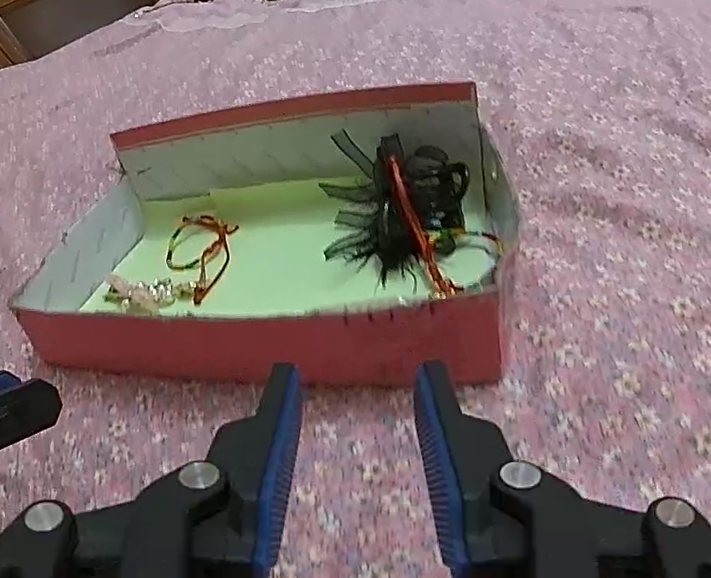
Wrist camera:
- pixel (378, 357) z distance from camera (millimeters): 221
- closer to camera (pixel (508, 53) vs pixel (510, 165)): pixel (510, 165)
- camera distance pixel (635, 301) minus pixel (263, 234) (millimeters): -129
